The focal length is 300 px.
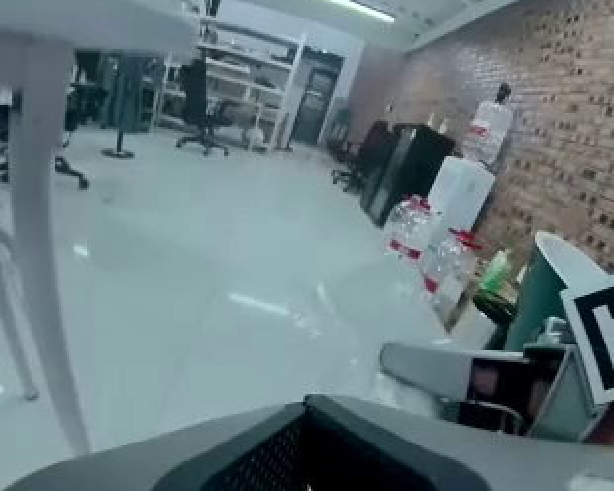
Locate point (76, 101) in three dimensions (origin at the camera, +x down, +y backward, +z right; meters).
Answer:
(-0.798, -1.292, -1.262)

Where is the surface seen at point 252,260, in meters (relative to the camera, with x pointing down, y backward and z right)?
(0.074, -1.460, -0.269)

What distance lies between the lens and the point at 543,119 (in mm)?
1504

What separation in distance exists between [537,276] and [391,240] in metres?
1.036

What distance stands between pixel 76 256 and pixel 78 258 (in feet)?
0.063

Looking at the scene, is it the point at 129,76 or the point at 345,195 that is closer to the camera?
the point at 129,76

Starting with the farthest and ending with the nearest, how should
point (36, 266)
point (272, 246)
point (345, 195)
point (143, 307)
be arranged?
point (345, 195) > point (272, 246) > point (143, 307) > point (36, 266)

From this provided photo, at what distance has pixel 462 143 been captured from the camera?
2.361 meters

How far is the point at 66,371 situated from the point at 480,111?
2.301 metres

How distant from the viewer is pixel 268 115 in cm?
428.1

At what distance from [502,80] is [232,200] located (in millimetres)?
2308

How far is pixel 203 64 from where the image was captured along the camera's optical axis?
3101 millimetres

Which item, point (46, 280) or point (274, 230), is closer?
point (46, 280)

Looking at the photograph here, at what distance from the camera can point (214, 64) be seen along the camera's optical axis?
12.598 ft

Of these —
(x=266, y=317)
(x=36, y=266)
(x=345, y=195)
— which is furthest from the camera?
(x=345, y=195)

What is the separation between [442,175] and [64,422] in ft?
7.265

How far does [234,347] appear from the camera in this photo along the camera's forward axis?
2.982 feet

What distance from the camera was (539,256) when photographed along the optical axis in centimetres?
74.1

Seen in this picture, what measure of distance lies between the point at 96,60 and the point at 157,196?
7.966ft

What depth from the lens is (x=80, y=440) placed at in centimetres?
25.6

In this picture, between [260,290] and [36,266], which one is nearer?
[36,266]

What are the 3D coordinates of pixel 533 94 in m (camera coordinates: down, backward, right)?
(-0.998, -1.604, 1.512)

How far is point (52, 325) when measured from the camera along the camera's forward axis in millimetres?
186
